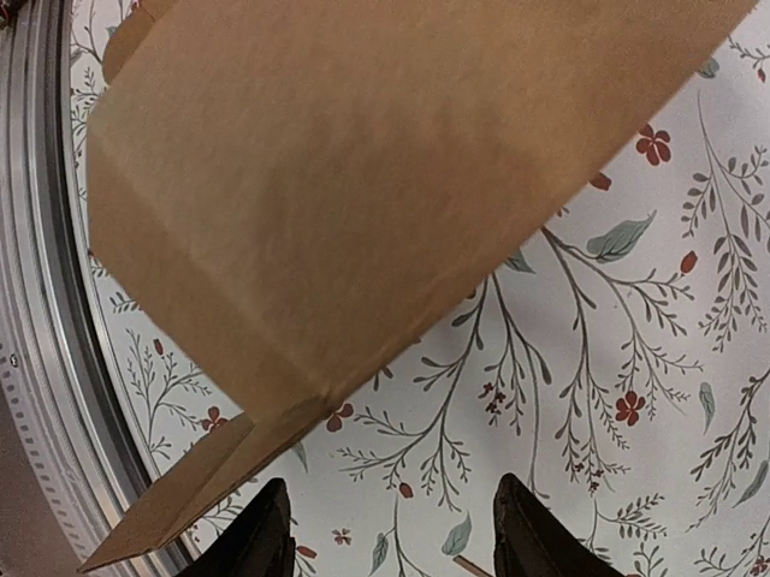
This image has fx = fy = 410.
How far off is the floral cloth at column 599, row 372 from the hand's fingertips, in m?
0.097m
